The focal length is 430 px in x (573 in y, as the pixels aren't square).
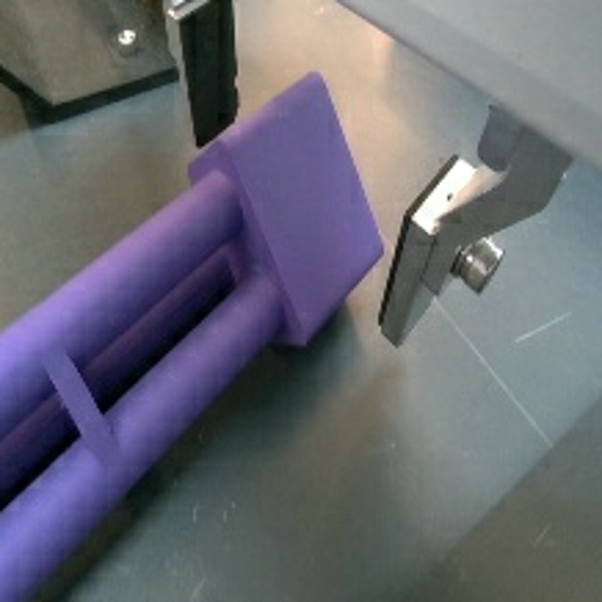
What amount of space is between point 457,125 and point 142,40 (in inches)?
6.91

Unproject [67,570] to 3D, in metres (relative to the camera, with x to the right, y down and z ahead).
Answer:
(-0.061, 0.053, 0.109)

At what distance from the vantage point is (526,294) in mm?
178

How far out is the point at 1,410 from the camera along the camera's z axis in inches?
3.50

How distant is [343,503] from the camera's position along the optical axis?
0.418 feet

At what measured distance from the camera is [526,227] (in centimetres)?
19.8

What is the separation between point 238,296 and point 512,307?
4.38 inches

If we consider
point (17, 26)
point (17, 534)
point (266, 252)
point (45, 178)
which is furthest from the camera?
point (17, 26)

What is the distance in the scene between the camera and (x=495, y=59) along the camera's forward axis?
65 millimetres

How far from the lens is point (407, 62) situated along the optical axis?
10.34 inches

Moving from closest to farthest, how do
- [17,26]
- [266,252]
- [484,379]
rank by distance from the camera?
[266,252], [484,379], [17,26]

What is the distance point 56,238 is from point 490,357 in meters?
0.168

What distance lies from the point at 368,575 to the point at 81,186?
15.9 cm

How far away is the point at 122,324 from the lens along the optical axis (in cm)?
10.5

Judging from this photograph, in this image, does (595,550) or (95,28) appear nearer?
(595,550)

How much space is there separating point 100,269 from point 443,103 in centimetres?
20.5

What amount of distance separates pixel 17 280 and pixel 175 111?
0.099 metres

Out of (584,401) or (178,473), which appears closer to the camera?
(178,473)

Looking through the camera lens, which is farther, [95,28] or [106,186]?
[95,28]

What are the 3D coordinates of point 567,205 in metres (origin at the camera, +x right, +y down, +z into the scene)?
(0.126, -0.034, 0.210)

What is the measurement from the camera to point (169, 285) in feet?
0.369

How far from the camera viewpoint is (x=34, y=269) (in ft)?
0.508

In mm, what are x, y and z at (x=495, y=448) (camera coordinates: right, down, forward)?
(62, 36, 142)
